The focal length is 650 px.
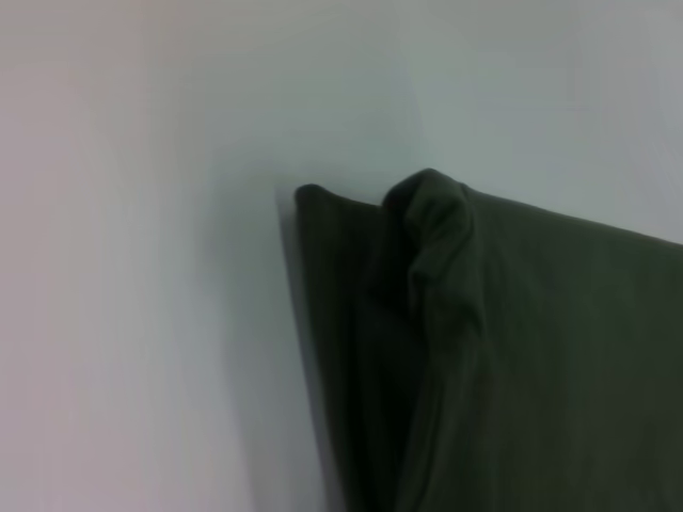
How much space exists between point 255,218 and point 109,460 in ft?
0.281

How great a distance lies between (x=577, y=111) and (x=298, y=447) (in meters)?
0.254

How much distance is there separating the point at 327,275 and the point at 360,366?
0.031 m

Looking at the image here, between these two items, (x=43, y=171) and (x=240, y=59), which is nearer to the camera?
(x=43, y=171)

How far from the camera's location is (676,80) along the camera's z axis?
44.1cm

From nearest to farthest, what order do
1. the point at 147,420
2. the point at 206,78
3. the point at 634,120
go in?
the point at 147,420 < the point at 206,78 < the point at 634,120

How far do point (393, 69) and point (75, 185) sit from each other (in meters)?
0.150

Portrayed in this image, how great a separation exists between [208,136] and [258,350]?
7.3 centimetres

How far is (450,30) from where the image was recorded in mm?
316

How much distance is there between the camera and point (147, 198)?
192 millimetres

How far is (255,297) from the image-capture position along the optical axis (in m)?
0.198

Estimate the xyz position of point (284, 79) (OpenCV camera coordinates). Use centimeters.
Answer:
(-1.8, -6.7, 24.3)

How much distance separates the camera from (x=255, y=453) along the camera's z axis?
17.9 centimetres

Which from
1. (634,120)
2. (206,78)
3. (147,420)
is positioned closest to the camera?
(147,420)

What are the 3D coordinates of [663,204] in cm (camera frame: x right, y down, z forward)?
(18.1, -3.0, 36.1)

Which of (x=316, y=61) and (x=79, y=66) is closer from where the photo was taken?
(x=79, y=66)

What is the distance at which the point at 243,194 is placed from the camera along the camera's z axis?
21.1 cm

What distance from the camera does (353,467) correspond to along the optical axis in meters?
0.192

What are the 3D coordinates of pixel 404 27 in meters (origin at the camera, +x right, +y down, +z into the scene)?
(0.032, -0.106, 0.297)

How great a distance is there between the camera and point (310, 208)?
0.214 metres

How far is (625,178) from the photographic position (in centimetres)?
35.1
